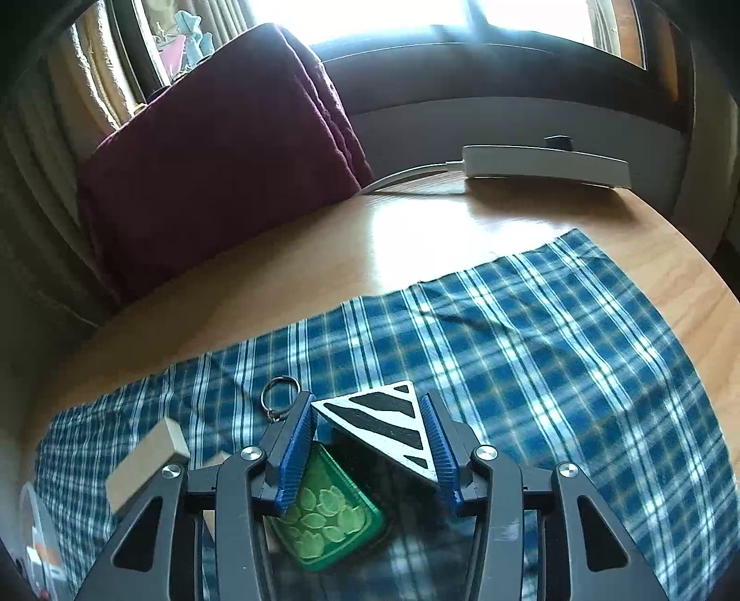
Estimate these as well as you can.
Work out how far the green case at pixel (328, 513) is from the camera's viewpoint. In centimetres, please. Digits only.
9.2
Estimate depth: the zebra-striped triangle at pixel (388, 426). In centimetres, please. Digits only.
10.7
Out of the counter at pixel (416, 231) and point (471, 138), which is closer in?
counter at pixel (416, 231)
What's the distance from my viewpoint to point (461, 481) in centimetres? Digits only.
7.1
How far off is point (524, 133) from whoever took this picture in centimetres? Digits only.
45.1
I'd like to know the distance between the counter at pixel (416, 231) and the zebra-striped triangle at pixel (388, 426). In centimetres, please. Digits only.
17.4
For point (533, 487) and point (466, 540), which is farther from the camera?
point (466, 540)
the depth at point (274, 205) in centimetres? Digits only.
32.1
